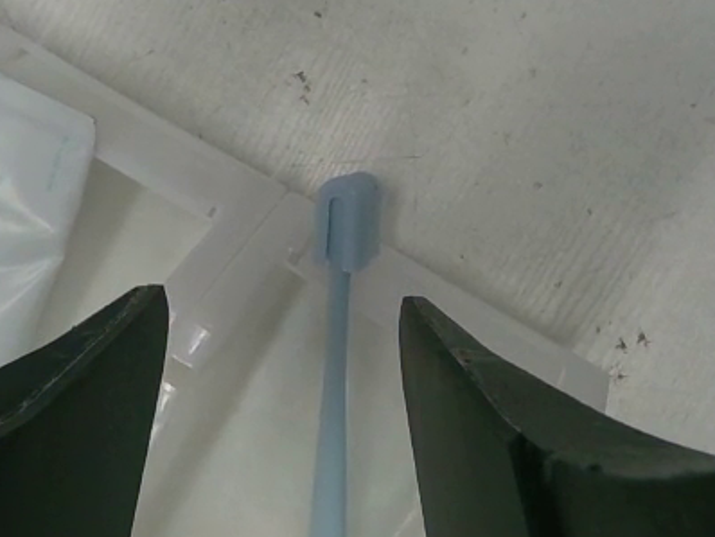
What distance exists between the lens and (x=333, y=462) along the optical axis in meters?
0.270

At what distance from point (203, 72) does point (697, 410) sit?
0.712 ft

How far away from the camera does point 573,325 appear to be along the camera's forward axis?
26.1 centimetres

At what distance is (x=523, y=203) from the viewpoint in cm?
25.7

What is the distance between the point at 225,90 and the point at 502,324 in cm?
13.1

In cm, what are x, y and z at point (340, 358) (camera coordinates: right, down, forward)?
(-0.6, 3.2, 25.9)

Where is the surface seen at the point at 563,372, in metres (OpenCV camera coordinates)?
(0.066, 0.033, 0.235)

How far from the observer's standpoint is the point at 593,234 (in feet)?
0.842

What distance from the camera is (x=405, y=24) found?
0.252 m

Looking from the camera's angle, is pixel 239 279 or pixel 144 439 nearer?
pixel 144 439

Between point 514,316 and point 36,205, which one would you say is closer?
point 36,205

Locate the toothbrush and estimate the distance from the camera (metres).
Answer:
(335, 455), 0.269 metres

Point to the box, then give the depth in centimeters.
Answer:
[184, 160], 22.6 centimeters

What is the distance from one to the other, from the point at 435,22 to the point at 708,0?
0.303 feet

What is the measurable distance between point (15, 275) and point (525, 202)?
0.180 m

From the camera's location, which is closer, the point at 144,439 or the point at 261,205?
the point at 144,439

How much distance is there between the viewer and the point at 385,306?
22.4 cm

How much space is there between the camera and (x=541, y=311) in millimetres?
261

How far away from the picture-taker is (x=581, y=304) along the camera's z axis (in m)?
0.260
